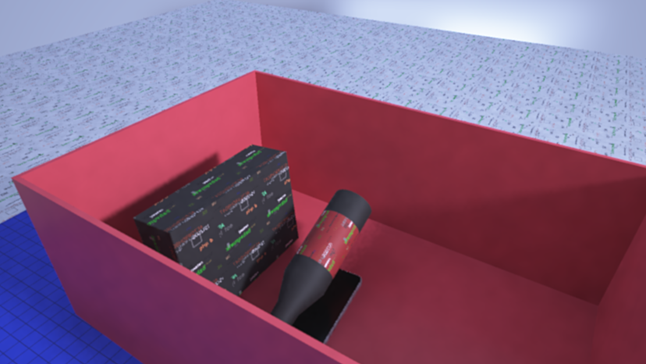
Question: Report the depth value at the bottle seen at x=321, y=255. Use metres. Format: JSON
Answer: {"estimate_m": 0.562}

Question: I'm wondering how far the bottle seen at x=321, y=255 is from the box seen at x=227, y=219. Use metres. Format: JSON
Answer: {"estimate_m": 0.127}

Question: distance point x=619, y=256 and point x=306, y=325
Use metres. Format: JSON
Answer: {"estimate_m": 0.407}

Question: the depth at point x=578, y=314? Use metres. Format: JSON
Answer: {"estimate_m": 0.588}

